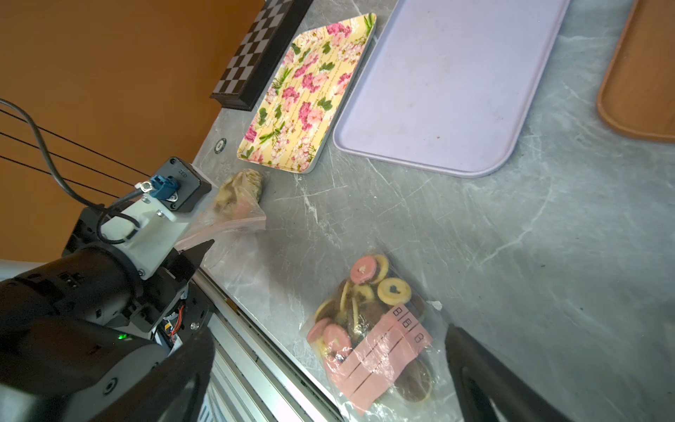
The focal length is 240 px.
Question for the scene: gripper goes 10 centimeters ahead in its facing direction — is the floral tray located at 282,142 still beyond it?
Yes.
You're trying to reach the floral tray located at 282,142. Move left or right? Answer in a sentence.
In the photo, the floral tray located at 282,142 is found to the left of the gripper.
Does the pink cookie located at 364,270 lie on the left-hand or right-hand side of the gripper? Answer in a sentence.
To reach the pink cookie located at 364,270, the hand has to go right.
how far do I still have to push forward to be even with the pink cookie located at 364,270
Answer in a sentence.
Depth-wise, along the approach, the pink cookie located at 364,270 lies in front of the fingers by 0.125 meters.
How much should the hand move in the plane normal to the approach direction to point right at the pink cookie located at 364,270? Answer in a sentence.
Aligning the claw with the pink cookie located at 364,270 in gripper coordinates takes 0.033 meters right and 0.073 meters down.
